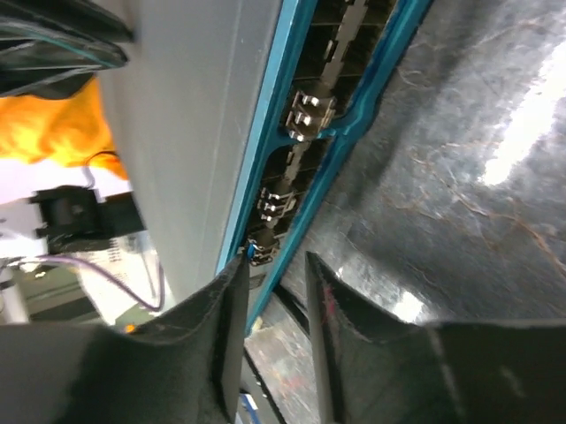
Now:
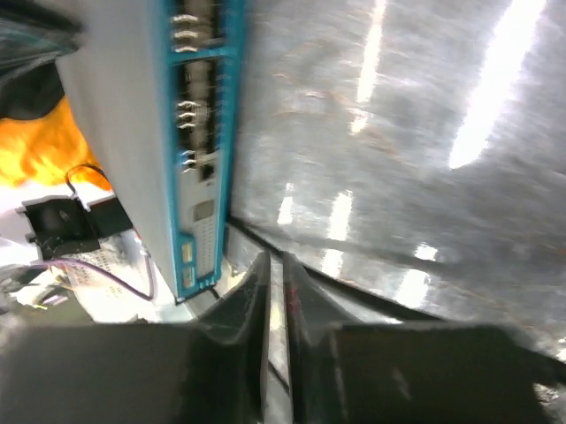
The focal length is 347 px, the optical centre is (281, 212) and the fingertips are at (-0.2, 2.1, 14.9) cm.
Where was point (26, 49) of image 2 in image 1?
[64, 57]
